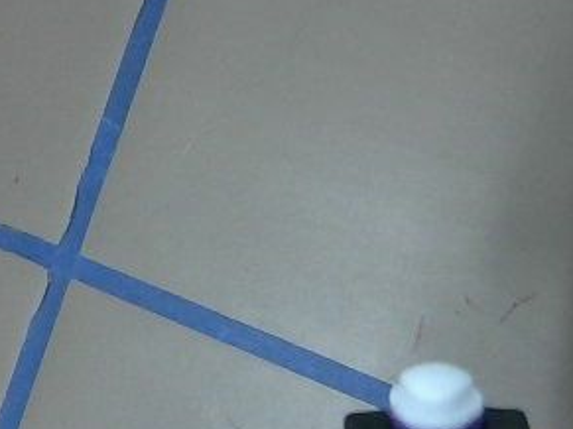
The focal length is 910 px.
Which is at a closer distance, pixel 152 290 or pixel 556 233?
pixel 556 233

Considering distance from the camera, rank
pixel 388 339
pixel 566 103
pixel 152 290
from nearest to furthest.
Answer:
pixel 566 103 < pixel 388 339 < pixel 152 290

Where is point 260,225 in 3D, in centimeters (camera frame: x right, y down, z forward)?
(-1.0, 0.4, 35.4)

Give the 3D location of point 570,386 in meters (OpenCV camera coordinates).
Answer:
(0.102, 0.062, 0.326)

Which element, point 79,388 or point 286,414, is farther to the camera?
point 79,388

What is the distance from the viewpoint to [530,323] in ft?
1.08

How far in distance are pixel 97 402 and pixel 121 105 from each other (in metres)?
0.12

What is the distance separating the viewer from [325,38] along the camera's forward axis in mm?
341

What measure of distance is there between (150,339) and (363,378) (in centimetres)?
8.6

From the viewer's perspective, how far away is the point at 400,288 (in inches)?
13.40

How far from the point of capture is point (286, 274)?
352 mm

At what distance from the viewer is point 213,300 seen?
1.184ft

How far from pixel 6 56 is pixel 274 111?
0.12m

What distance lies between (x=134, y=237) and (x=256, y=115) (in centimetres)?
6.9

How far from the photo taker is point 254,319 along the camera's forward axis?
1.171ft

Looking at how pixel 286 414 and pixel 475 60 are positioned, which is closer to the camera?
pixel 475 60

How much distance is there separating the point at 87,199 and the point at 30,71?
0.188 ft

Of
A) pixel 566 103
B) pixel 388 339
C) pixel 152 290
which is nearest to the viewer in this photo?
pixel 566 103

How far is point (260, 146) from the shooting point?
35.1 centimetres

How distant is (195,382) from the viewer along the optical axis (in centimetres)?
36.5

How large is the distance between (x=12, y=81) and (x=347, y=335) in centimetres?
17.0

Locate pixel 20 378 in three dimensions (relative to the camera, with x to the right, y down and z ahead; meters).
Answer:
(-0.107, 0.066, 0.386)

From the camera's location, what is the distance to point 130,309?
0.37 m
